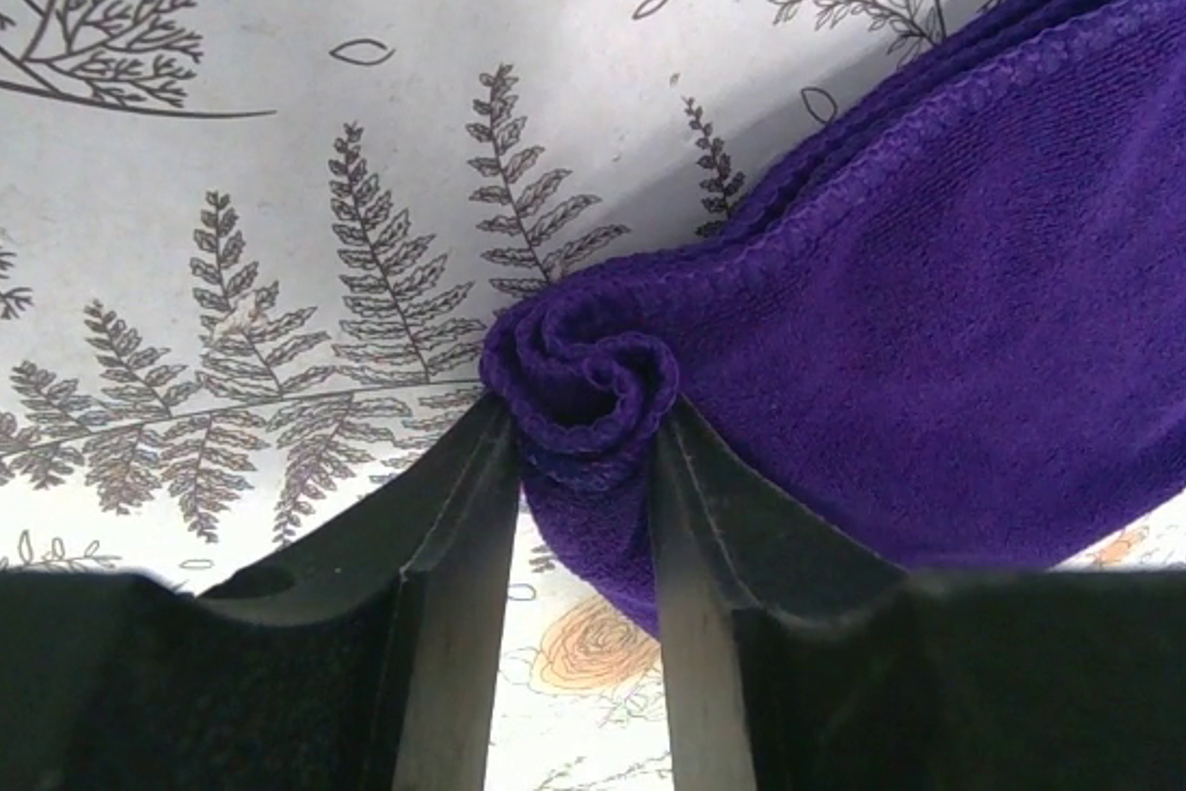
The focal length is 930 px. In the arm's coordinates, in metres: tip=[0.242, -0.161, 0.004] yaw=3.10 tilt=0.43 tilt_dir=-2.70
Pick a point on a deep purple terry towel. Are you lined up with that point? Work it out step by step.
Deep purple terry towel: at (1161, 195)
Spot straight below the gripper: (580, 403)
Offset right in the picture ≈ 0.109 m
Offset up in the picture ≈ 0.017 m
Picture right, in the arm's axes = (cos(yaw), sin(yaw)) = (cos(3.10), sin(3.10)) = (-0.999, 0.042)
Picture up, in the arm's axes = (-sin(yaw), cos(yaw)) = (-0.042, -0.999)
Move = offset right · picture right + offset up · picture up = 0.109 · (-0.999, 0.042) + 0.017 · (-0.042, -0.999) = (-0.110, -0.012) m
Target = tip + move = (0.242, -0.161) + (-0.110, -0.012) = (0.132, -0.173) m
Length of the move = √((-0.110)² + (-0.012)²) = 0.111 m
Lined up (within 0.02 m)? 0.111 ≥ 0.02, so no
